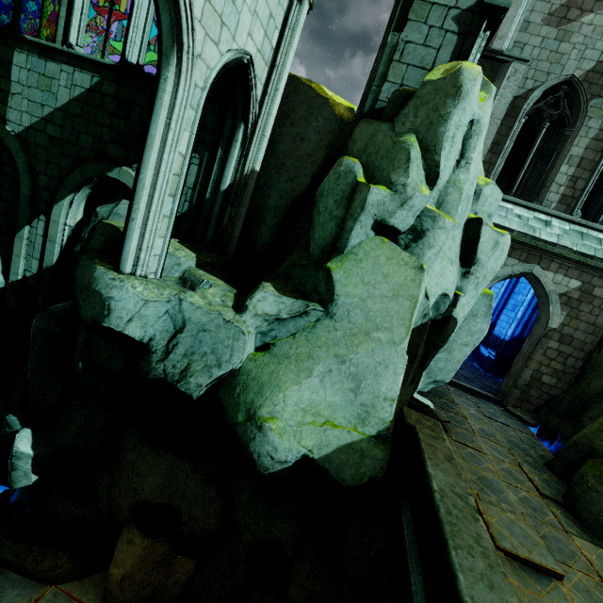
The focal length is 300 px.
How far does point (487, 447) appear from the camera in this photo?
330 inches

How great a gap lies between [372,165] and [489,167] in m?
8.31

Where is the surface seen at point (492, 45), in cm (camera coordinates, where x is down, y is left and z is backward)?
(-905, -675, -1067)

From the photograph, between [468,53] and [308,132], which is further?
[308,132]

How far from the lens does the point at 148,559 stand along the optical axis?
734 cm

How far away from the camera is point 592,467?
22.6 ft

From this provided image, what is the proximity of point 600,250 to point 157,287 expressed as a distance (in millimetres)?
14285

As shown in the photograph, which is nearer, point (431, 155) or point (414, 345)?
point (431, 155)

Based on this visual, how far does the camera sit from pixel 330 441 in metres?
5.32

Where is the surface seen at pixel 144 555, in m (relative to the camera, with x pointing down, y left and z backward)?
(6.07, 3.75, -7.21)

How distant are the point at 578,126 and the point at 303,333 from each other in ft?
42.5

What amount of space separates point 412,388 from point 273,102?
806 cm

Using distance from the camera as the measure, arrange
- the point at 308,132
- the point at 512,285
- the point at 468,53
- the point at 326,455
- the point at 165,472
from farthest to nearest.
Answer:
the point at 512,285
the point at 308,132
the point at 165,472
the point at 468,53
the point at 326,455

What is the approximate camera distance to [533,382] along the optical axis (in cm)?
1176

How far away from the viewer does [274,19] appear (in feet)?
23.2

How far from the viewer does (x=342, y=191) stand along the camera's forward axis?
20.1 ft

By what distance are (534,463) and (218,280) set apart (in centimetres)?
995

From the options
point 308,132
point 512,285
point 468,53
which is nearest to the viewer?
point 468,53

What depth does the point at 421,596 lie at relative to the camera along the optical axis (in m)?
4.03

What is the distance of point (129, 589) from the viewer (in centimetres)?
750

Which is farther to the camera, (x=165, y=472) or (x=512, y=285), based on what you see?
(x=512, y=285)

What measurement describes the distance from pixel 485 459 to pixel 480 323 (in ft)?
12.4

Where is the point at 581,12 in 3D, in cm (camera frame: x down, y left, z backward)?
(-990, -961, -1034)
